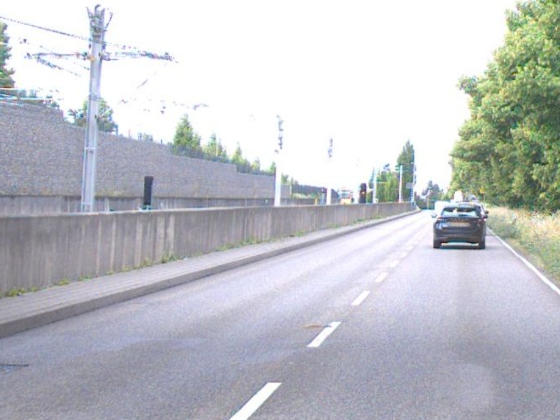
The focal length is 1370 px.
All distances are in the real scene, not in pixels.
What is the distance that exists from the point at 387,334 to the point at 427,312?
3.39 meters

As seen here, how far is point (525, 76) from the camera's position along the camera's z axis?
38.5 meters

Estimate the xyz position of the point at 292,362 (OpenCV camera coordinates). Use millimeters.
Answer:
(125, 1385, 13139)

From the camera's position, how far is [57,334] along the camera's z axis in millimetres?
16026

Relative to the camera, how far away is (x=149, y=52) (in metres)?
38.9

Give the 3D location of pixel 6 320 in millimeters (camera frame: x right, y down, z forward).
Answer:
(-3034, 1188, 16088)

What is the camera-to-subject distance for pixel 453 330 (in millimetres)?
16655

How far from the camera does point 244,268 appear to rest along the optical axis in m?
31.4

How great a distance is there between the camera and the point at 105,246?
23.8 meters

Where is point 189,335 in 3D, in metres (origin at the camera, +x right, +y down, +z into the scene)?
(-1.00, 1.36, 15.84)

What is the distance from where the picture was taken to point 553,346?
47.9ft

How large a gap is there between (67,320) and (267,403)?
7.63 meters

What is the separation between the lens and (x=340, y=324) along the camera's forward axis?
17.3 meters

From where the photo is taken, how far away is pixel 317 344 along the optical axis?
14.9 metres
